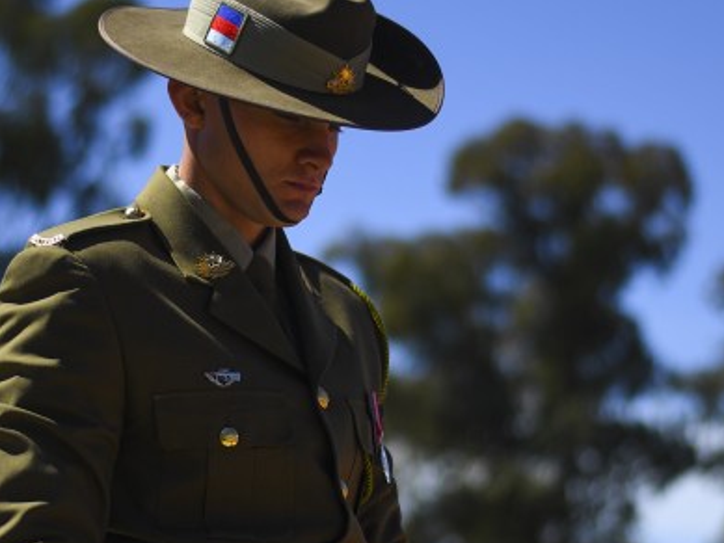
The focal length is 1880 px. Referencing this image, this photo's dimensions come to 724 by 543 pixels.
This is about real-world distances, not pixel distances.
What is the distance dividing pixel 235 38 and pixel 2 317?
1.53 feet

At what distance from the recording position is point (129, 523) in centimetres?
228

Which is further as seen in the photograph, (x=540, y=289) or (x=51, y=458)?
(x=540, y=289)

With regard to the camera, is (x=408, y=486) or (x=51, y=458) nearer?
(x=51, y=458)

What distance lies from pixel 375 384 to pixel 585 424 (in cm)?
3535

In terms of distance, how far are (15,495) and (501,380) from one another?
36.9 meters

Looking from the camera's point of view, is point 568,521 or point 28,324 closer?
point 28,324

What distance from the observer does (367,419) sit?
257 centimetres

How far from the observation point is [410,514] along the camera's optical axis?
128 ft

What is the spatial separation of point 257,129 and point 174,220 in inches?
6.8

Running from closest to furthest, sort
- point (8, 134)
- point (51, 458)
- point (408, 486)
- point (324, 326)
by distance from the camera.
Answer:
point (51, 458), point (324, 326), point (8, 134), point (408, 486)

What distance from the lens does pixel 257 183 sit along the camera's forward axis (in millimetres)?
2425

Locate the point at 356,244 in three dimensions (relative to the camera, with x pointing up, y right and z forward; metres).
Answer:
(0.55, -0.12, 38.52)

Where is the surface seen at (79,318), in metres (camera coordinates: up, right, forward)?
(-0.06, -0.34, 2.26)

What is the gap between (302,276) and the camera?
2.64 metres

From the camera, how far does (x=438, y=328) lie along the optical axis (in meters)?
38.6

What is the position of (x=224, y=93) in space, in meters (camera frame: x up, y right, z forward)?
(0.22, -0.17, 2.35)

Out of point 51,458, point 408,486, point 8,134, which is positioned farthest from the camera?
point 408,486

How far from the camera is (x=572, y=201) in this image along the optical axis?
3864cm

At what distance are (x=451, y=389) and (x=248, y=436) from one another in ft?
119

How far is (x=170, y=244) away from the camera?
2.46 meters

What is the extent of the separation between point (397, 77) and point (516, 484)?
3500cm

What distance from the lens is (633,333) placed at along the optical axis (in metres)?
38.4
